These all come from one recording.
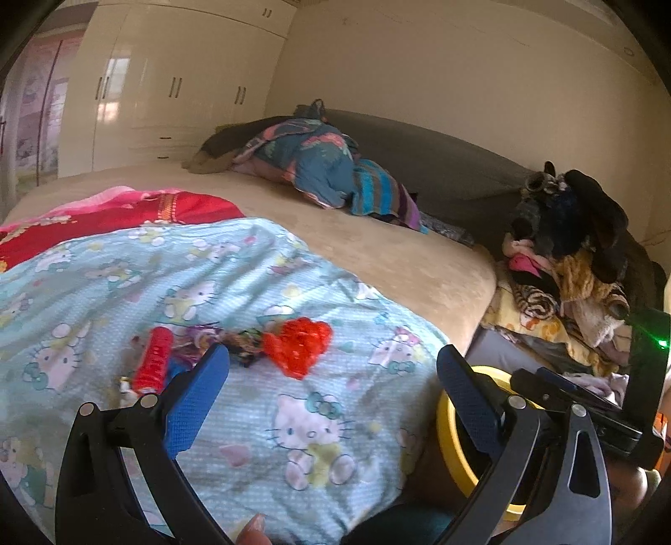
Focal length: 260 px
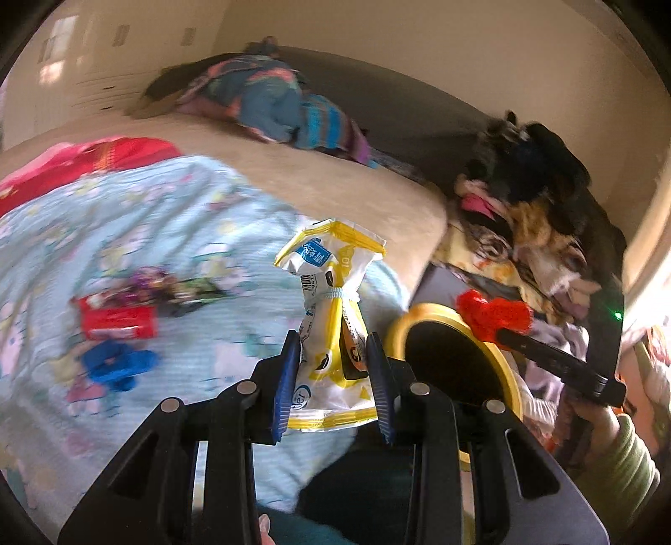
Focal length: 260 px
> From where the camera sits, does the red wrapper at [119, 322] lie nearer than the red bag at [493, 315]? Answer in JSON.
{"answer": true}
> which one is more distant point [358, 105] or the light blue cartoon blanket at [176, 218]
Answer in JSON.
{"answer": "point [358, 105]"}
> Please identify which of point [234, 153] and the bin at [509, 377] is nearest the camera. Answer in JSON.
{"answer": "bin at [509, 377]"}
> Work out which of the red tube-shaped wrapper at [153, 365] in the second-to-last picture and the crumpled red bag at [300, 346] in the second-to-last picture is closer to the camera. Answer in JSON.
{"answer": "red tube-shaped wrapper"}
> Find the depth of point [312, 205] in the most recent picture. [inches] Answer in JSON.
{"answer_in": 24.2}
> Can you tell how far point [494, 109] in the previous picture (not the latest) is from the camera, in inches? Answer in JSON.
{"answer_in": 49.1}
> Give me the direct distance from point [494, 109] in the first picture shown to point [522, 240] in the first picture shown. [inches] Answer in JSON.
{"answer_in": 45.0}
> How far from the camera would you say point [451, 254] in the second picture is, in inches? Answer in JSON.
{"answer_in": 38.0}
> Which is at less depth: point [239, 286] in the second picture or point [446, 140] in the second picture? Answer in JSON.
{"answer": "point [239, 286] in the second picture"}
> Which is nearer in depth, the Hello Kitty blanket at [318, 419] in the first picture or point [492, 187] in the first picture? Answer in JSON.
{"answer": "Hello Kitty blanket at [318, 419] in the first picture"}
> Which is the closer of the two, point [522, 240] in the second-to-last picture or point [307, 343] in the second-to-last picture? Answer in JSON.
{"answer": "point [307, 343] in the second-to-last picture"}
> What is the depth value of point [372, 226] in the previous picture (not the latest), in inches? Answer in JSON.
{"answer_in": 41.5}
